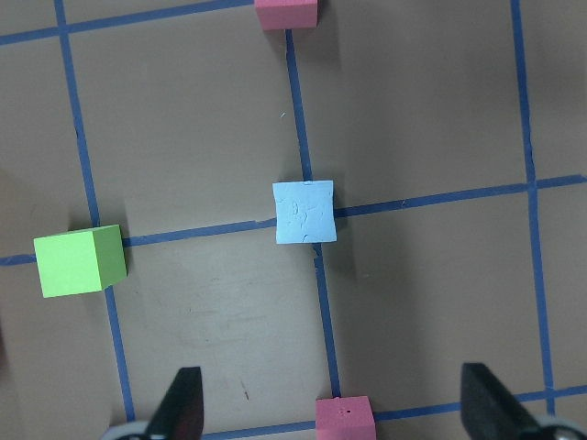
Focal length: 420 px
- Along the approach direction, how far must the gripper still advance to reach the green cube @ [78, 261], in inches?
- 10.6 inches
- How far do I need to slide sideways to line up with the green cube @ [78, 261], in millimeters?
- left by 232 millimeters
